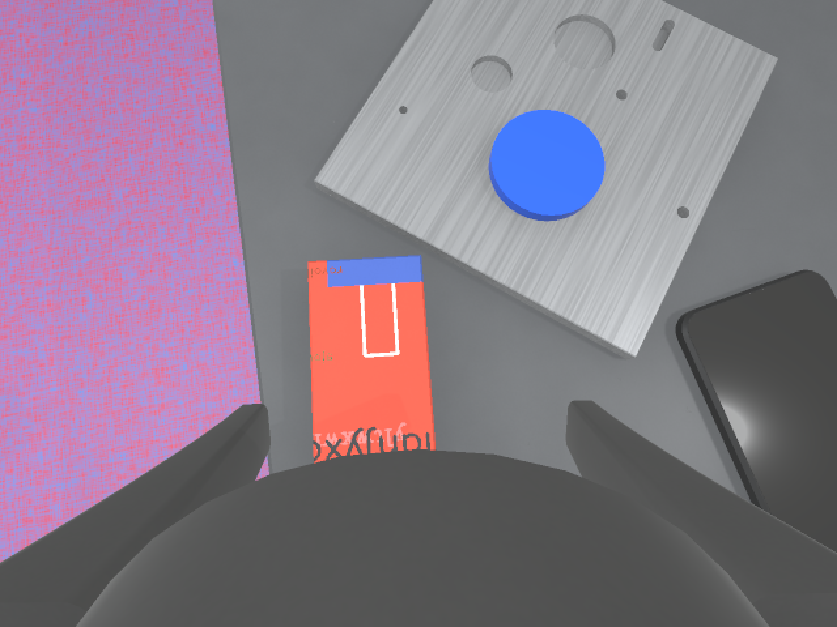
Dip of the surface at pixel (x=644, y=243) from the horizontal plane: 0°
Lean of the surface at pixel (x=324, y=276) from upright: 90°
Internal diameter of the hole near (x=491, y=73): 0.02 meters
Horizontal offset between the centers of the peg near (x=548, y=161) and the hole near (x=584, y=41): 0.07 meters
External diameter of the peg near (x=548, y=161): 0.05 meters
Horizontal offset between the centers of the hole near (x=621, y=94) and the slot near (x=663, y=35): 0.04 meters
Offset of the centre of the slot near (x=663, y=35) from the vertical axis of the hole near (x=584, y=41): 0.04 meters
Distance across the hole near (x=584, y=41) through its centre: 0.03 meters
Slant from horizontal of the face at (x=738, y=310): 0°
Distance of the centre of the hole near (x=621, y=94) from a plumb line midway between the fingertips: 0.18 meters
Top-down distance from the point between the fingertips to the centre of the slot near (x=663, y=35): 0.22 meters
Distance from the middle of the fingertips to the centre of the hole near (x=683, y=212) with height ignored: 0.15 meters
